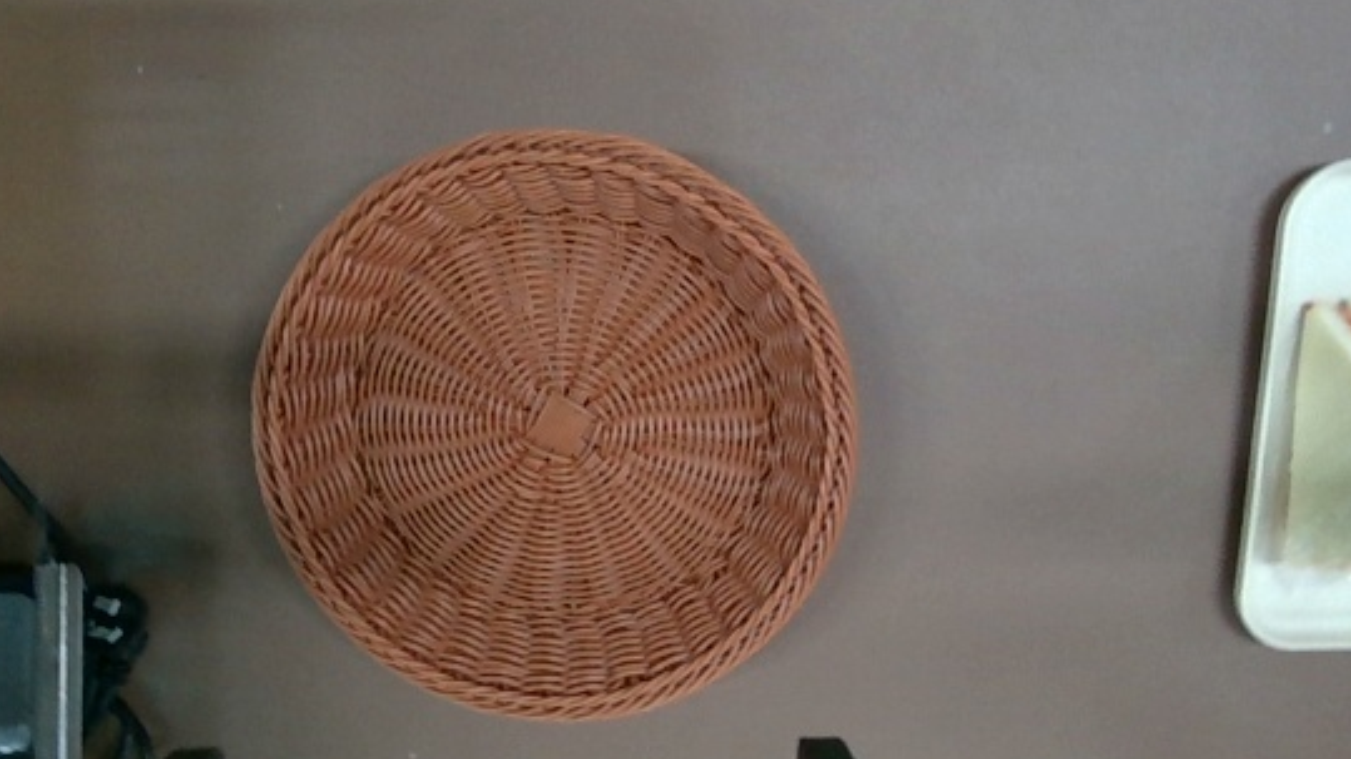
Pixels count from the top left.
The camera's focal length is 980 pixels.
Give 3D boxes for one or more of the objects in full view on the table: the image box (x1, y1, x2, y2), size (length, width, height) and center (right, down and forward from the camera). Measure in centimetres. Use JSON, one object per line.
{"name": "brown wicker basket", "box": [253, 130, 855, 719], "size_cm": [28.3, 28.2, 6.0], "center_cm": [-6.0, 2.6, 49.8]}

